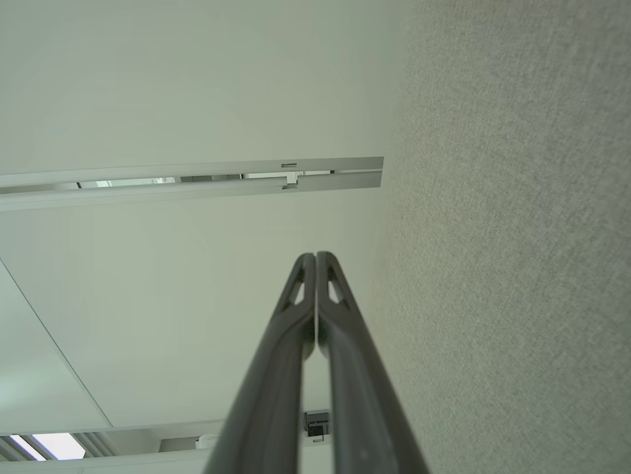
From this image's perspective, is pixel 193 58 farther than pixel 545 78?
Yes

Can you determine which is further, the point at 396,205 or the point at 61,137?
the point at 61,137

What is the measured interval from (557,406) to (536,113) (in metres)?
0.145

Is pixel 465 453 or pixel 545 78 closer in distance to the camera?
pixel 545 78

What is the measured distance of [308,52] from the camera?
63.7cm

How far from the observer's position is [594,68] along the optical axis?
130mm

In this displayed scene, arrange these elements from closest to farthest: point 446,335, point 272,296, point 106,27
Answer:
point 446,335
point 106,27
point 272,296

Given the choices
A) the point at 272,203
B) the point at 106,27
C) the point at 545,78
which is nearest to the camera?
the point at 545,78

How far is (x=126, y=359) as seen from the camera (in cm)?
106.6

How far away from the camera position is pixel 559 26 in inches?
5.64

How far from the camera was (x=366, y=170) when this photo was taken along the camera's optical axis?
78.7 centimetres

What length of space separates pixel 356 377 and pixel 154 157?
2.589ft

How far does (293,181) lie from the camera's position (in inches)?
30.91

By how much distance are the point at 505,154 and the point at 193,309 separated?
3.152 feet

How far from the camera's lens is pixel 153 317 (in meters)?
0.981

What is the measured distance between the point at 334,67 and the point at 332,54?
2.4 centimetres

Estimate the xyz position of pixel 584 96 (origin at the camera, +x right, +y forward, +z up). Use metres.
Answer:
(0.113, 0.135, 0.059)

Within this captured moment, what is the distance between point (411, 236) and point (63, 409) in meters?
1.521

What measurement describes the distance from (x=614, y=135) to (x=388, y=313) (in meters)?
0.318

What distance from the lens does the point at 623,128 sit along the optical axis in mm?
121

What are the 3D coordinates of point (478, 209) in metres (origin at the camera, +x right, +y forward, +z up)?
(0.106, 0.211, 0.018)

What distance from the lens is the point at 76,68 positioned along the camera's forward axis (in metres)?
0.616

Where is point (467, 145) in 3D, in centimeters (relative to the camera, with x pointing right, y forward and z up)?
(10.3, 22.0, 6.2)
